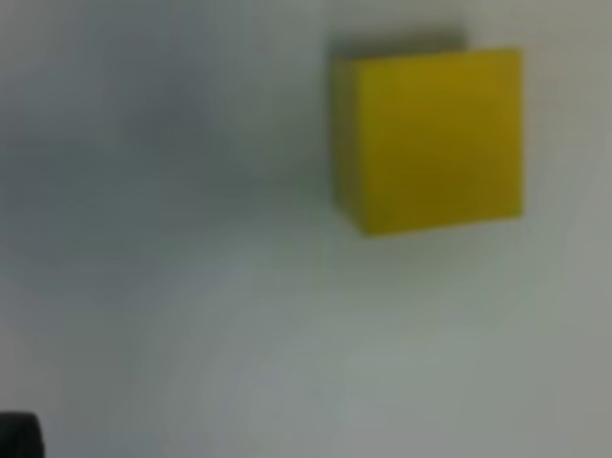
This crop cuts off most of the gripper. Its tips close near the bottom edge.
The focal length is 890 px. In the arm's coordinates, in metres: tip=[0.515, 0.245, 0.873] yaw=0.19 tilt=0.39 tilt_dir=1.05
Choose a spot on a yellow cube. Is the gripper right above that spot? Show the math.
Yellow cube: at (430, 139)
Spot straight below the gripper: (257, 299)
Error right in the image ≈ 0.032 m
Error up in the image ≈ 0.040 m
Image right, in the arm's axes = (cos(yaw), sin(yaw)) = (cos(0.19), sin(0.19)) = (0.982, 0.189)
Image up, in the arm's axes = (-sin(yaw), cos(yaw)) = (-0.189, 0.982)
Move = error right × image right + error up × image up = 0.032 × (0.982, 0.189) + 0.040 × (-0.189, 0.982) = (0.024, 0.045) m
Target = tip + move = (0.515, 0.245) + (0.024, 0.045) = (0.539, 0.290) m
Distance to move = √(0.024² + 0.045²) = 0.051 m
Lined up (within 0.02 m)? 0.051 ≥ 0.02, so no
